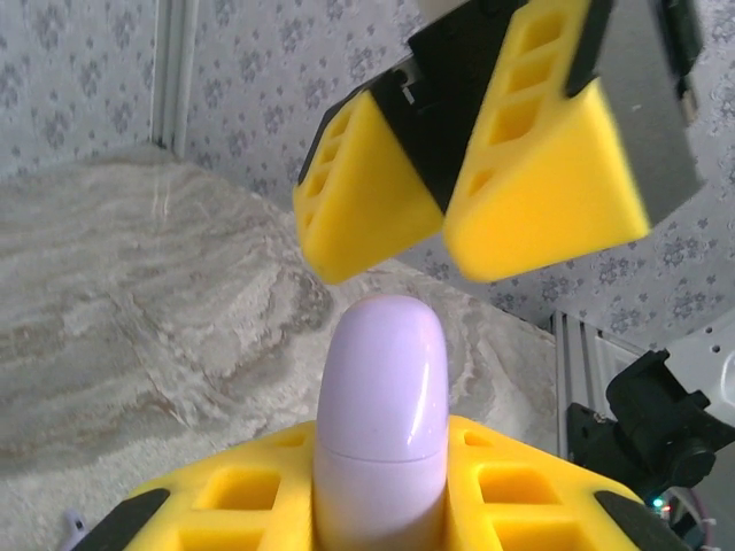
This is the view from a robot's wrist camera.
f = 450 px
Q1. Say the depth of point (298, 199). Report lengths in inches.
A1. ~5.9 in

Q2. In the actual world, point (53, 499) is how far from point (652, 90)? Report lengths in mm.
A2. ~378 mm

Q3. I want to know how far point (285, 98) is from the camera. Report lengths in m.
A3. ~0.716 m

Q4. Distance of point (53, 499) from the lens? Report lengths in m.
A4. ~0.289 m

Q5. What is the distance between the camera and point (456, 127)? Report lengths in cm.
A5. ~16.6 cm

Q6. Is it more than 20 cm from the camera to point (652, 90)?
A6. no

